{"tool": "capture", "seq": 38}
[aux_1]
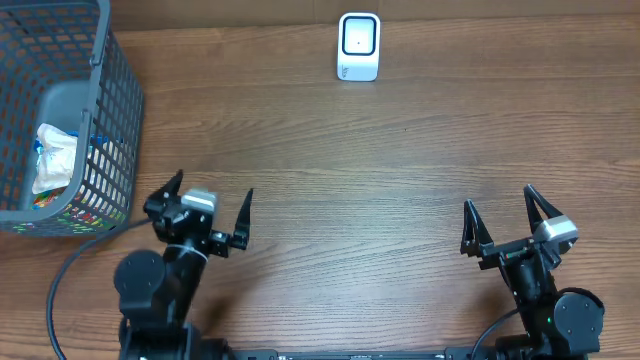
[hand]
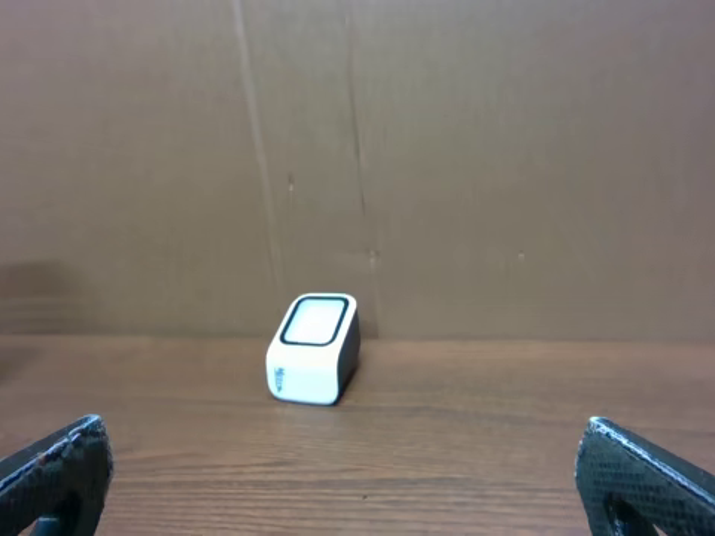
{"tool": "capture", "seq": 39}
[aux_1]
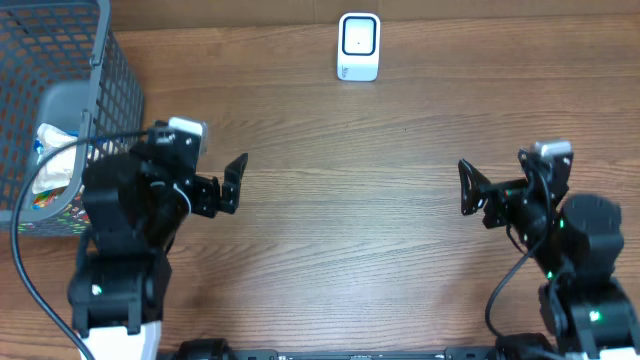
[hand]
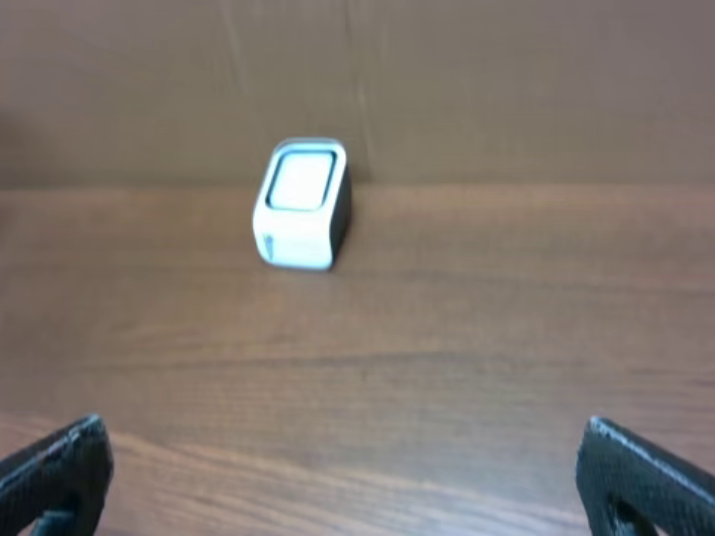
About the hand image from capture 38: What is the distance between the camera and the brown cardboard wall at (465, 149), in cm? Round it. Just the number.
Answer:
59
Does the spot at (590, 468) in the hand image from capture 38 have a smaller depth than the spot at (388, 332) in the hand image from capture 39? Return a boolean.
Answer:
True
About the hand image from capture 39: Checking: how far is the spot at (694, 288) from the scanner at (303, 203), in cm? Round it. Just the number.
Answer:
38
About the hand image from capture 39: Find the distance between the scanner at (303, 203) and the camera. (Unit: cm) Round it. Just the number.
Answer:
51
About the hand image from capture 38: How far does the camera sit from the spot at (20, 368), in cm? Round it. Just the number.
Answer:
73
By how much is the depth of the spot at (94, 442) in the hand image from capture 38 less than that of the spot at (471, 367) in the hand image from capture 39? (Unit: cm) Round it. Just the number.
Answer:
33
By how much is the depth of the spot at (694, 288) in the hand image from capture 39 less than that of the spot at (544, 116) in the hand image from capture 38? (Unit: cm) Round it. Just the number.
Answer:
11
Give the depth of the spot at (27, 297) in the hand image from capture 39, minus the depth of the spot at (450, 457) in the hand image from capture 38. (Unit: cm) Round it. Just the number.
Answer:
13
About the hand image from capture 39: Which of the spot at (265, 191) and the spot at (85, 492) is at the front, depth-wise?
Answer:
spot at (85, 492)
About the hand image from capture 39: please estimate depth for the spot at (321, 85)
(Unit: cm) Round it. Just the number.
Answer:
56
